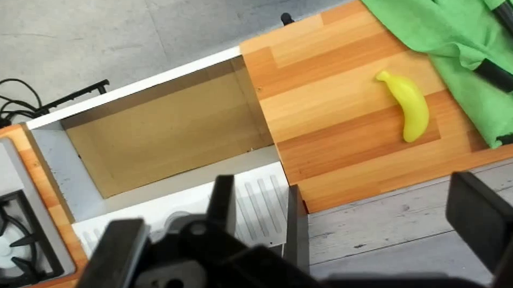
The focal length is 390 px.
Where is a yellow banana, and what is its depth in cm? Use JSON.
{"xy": [412, 110], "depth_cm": 46.2}
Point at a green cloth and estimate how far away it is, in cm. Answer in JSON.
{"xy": [454, 27], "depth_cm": 42.7}
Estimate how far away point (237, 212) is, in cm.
55.3
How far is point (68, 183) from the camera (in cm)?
58.9
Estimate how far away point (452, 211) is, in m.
0.158
